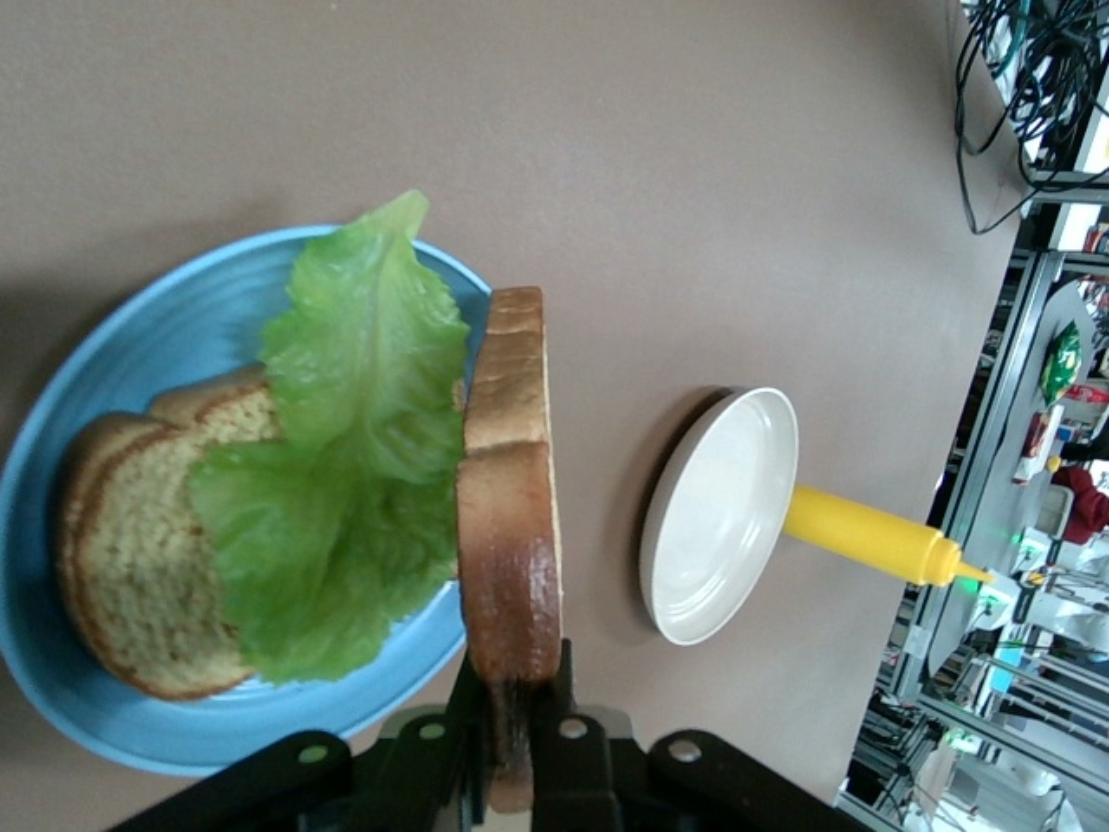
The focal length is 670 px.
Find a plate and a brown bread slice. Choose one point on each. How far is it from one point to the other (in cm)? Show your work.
Plate: at (104, 711), depth ≈ 21.1 cm
Brown bread slice: at (149, 555), depth ≈ 20.4 cm
Gap across the image ≈ 5.5 cm
Depth gap = 21.1 − 20.4 = 0.7 cm
Distance = √(gap across the image² + depth gap²) = √(5.5² + 0.7²) = 5.5 cm
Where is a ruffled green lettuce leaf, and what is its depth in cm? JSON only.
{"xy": [347, 470], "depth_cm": 23.1}
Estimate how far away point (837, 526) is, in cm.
59.6
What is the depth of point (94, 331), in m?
0.174
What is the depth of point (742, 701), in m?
0.721
